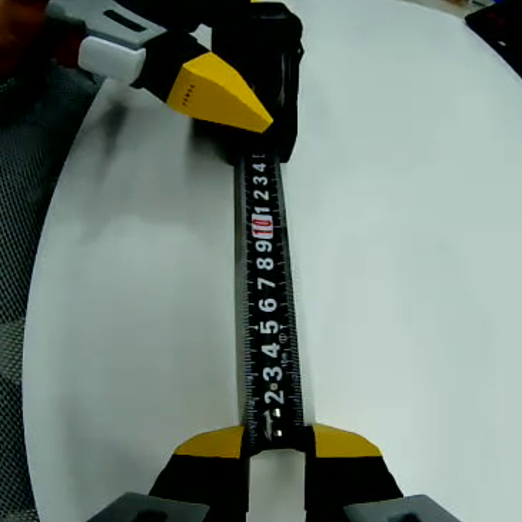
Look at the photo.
Operator: Compute the depth of the squat black plastic tape measure in camera coordinates.
[A] 7.2 centimetres
[B] 10.8 centimetres
[C] 16.4 centimetres
Robot: [B] 10.8 centimetres
Operator: Could you tell me the width of the squat black plastic tape measure?
[A] 2.1 centimetres
[B] 3.3 centimetres
Robot: [A] 2.1 centimetres
